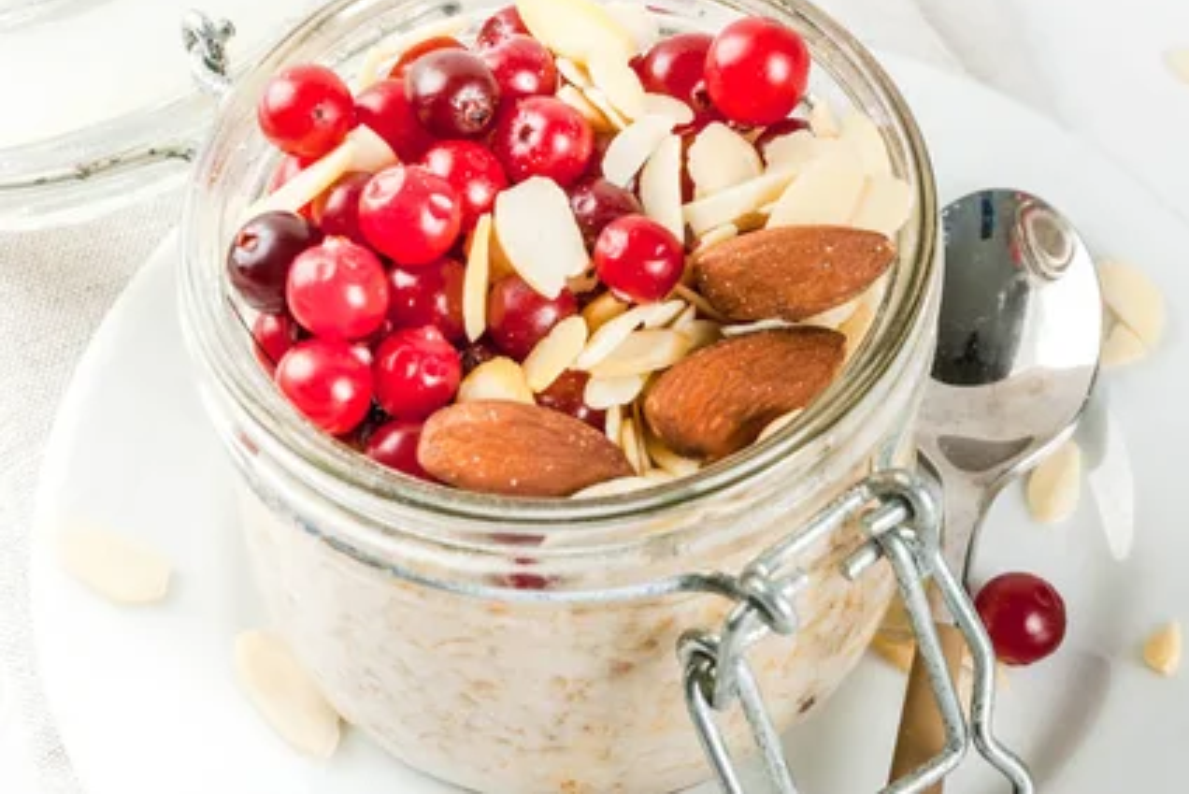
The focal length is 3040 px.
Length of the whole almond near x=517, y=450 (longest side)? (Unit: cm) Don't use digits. two centimetres
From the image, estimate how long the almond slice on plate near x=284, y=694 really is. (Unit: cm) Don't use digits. two centimetres
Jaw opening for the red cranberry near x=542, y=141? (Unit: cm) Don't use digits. one centimetre
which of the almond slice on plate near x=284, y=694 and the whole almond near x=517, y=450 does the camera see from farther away the almond slice on plate
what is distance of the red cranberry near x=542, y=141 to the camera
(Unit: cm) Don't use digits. thirty-three centimetres
